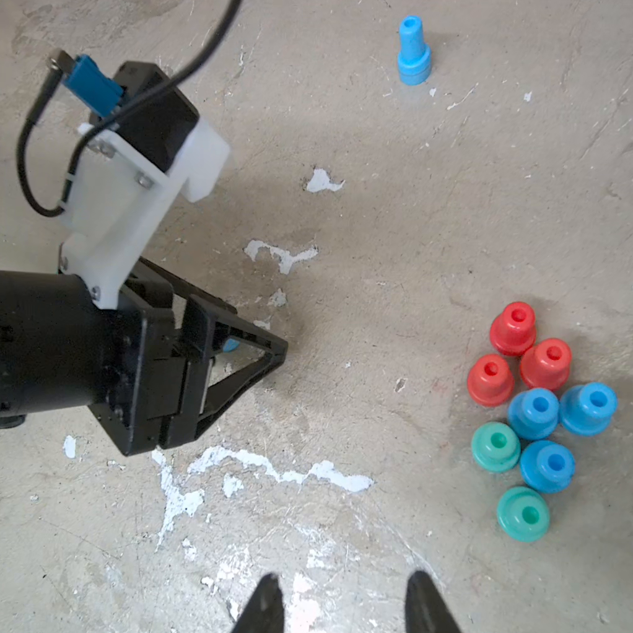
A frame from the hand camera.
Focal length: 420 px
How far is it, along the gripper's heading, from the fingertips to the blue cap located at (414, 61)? 12.8 in
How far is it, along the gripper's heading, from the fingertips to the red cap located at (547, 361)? 5.3 in
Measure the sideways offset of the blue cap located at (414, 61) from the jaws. 2.2 in right
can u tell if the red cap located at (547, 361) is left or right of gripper Right
